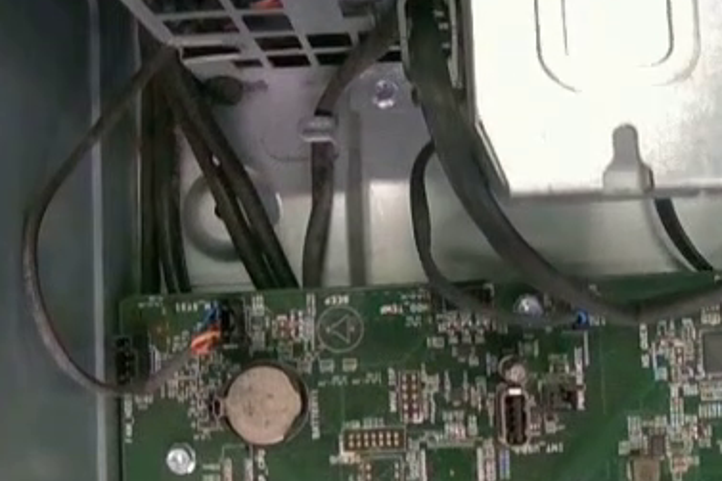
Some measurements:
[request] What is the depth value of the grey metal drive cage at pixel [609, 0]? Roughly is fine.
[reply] About 13 centimetres.
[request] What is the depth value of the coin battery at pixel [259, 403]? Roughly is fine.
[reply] About 20 centimetres.
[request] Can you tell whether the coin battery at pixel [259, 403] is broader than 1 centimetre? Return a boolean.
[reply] true
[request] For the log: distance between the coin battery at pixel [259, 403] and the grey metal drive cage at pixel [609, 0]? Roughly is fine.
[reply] Roughly 13 centimetres in a straight line.
